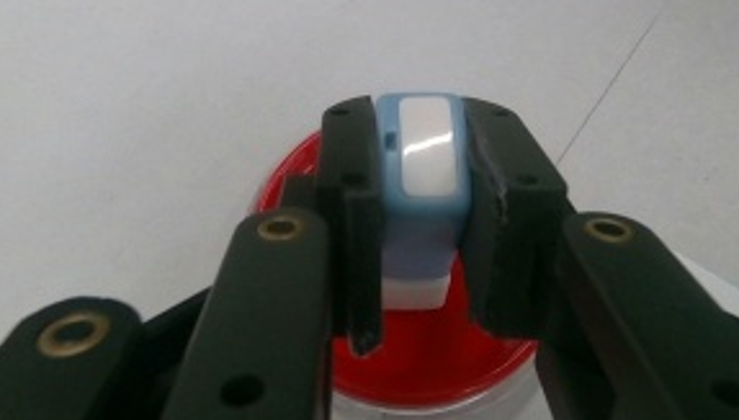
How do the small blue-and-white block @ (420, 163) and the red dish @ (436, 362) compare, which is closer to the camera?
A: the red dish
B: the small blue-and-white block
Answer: B
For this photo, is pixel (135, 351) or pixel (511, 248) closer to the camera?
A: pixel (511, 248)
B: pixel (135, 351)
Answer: B
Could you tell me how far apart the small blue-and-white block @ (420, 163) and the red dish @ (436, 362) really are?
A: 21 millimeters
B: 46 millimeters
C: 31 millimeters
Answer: B
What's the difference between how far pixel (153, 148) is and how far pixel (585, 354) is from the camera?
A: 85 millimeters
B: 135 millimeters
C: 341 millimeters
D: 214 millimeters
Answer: A
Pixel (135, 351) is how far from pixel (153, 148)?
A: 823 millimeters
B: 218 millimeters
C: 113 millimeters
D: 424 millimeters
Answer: C
